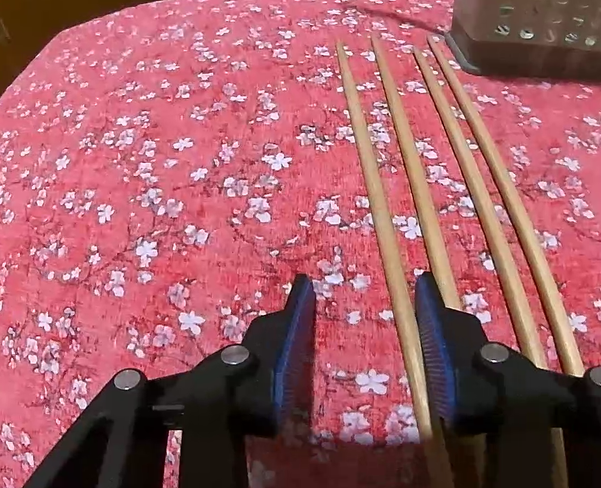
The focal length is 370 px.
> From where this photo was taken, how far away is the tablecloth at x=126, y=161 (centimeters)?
~18.8 cm
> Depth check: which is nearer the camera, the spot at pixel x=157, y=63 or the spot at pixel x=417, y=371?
the spot at pixel x=417, y=371
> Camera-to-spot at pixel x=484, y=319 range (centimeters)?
~12.0 cm
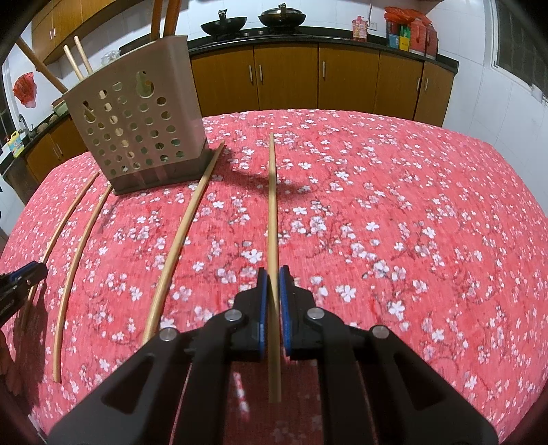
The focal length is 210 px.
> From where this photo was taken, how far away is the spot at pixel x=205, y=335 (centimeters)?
~6.6 cm
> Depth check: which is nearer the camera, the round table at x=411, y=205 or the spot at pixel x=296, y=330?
the spot at pixel x=296, y=330
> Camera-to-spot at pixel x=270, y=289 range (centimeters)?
~11.7 cm
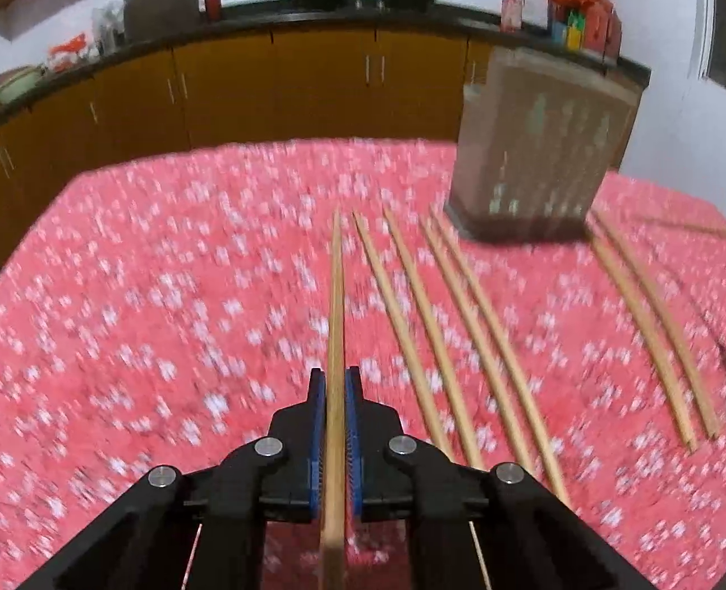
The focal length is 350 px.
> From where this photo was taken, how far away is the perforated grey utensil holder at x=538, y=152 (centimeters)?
~20.7 cm
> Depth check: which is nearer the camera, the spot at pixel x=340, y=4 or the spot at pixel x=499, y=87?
the spot at pixel x=499, y=87
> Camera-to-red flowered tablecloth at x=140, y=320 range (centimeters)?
~19.0 cm
